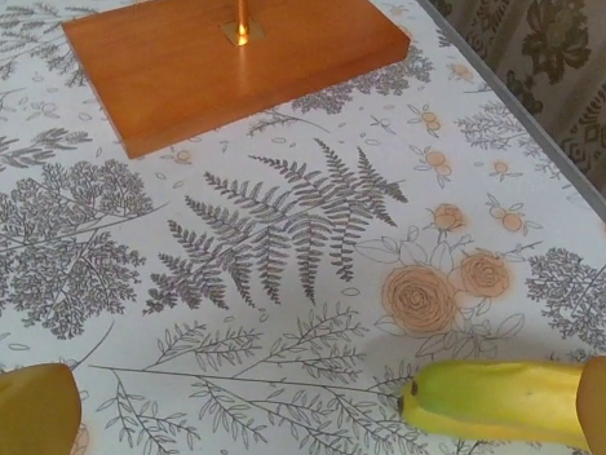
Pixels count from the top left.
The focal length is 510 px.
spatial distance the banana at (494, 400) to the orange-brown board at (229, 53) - 0.261 m.
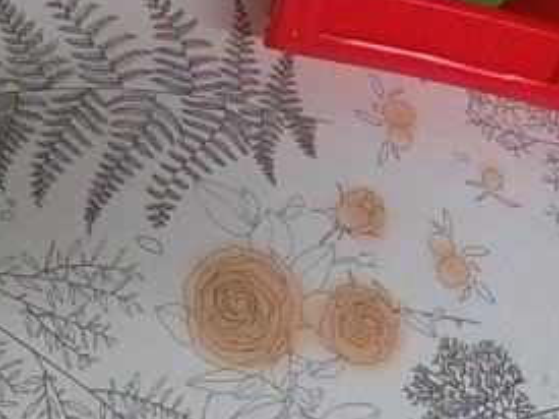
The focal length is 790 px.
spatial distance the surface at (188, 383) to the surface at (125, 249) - 0.046 m.
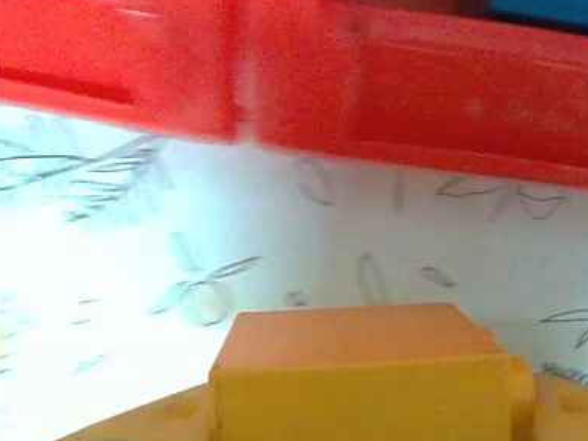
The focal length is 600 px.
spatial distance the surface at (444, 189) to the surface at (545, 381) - 0.050 m.
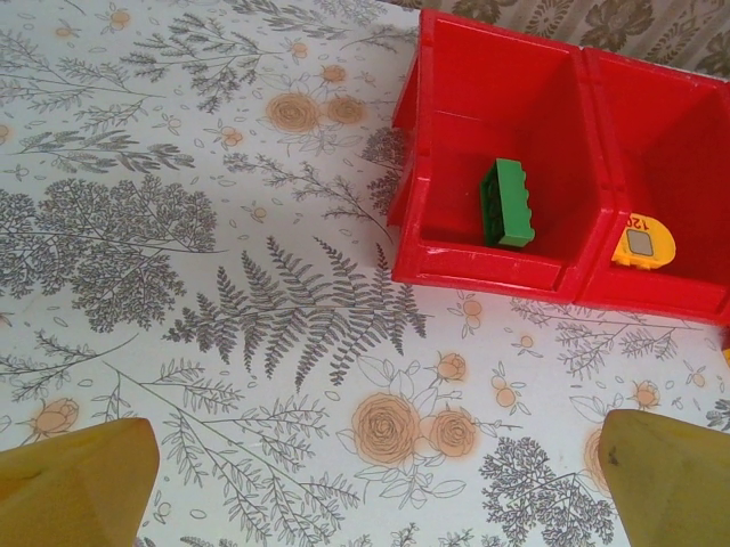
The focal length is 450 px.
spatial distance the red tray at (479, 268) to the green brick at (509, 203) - 0.061 m.
